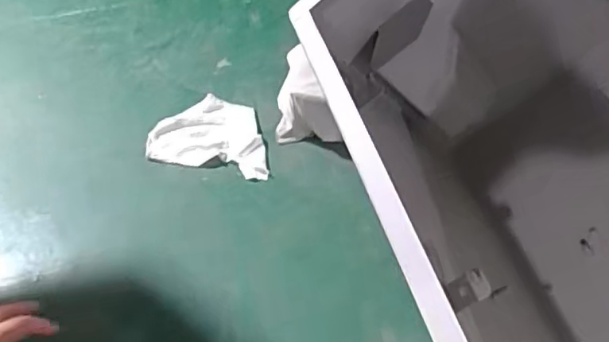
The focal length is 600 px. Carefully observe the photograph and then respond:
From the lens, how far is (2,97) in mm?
1533

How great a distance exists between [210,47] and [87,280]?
778mm

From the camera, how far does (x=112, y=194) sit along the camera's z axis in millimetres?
1380

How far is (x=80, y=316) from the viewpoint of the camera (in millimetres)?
1171

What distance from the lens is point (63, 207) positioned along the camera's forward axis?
4.401 ft

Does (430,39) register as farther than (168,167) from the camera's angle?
No

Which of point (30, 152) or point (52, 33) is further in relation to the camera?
point (52, 33)

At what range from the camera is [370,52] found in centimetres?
53.8

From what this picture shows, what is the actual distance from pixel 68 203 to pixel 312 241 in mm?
554

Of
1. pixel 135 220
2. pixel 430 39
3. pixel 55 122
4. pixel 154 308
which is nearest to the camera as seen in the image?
pixel 430 39

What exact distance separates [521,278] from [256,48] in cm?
126.6

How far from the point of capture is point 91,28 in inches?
69.26

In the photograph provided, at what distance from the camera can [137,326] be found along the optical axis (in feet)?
3.872

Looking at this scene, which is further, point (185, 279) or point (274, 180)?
point (274, 180)

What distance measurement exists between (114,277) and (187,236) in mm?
174

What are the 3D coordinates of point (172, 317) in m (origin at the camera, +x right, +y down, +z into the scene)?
(-0.264, 0.293, 1.200)

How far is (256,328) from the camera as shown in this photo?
1184mm

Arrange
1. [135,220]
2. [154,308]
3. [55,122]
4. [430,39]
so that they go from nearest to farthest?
[430,39]
[154,308]
[135,220]
[55,122]

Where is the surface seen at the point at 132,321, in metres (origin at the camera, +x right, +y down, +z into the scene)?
(-0.340, 0.297, 1.188)

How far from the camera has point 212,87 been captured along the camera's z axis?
1.655 metres

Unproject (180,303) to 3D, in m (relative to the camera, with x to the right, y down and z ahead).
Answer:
(-0.253, 0.269, 1.223)

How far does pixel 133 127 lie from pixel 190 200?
26.6cm

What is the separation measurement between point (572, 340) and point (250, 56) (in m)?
1.315
